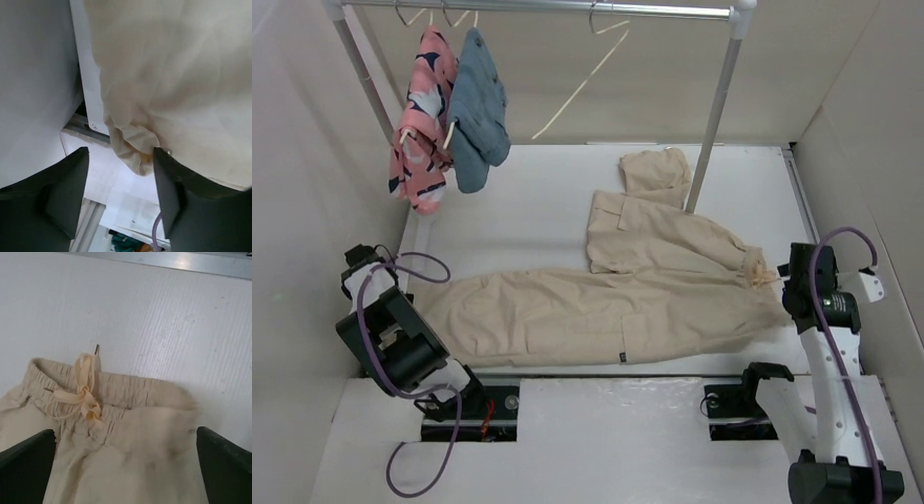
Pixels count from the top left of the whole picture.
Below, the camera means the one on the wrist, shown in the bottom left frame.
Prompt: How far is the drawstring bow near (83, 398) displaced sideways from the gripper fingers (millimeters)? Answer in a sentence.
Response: The left/right displacement of the drawstring bow near (83, 398) relative to the tool tip is 54 millimeters to the left.

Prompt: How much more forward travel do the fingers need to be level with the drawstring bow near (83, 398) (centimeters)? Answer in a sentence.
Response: The gripper's remaining advance to be level with the drawstring bow near (83, 398) is 11.3 centimeters.

